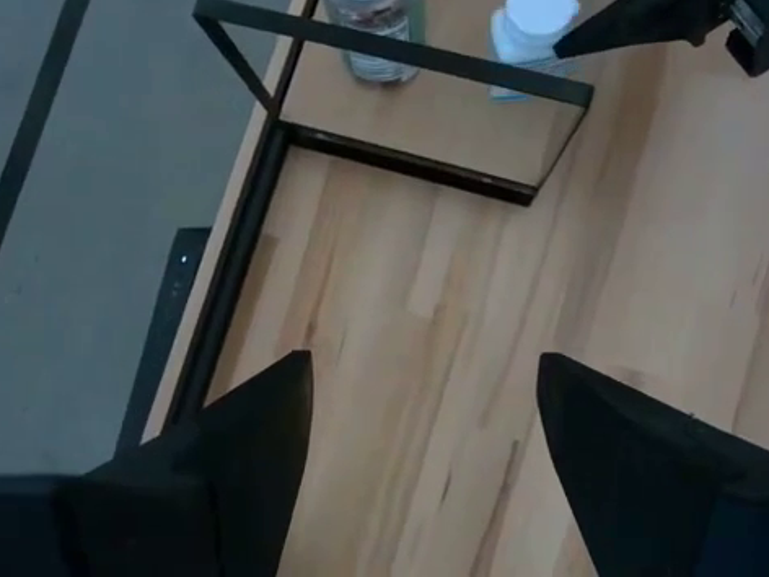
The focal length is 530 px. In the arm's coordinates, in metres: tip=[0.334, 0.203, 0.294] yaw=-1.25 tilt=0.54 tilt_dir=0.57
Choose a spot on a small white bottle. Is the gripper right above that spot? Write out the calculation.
Small white bottle: at (533, 22)
Going straight down, the gripper lands at: (459, 382)
Gap right in the picture: about 0.049 m
Gap up in the picture: about 0.198 m
Picture right, in the arm's axes = (cos(yaw), sin(yaw)) = (cos(-1.25), sin(-1.25)) = (0.315, -0.949)
Picture up, in the arm's axes = (-sin(yaw), cos(yaw)) = (0.949, 0.315)
Move = gap right * picture right + gap up * picture up = 0.049 * (0.315, -0.949) + 0.198 * (0.949, 0.315) = (0.203, 0.016) m
New position = tip + move = (0.334, 0.203) + (0.203, 0.016) = (0.537, 0.219) m
Length of the move = sqrt(0.203^2 + 0.016^2) = 0.204 m
Lined up (within 0.02 m)? 0.204 >= 0.02, so no
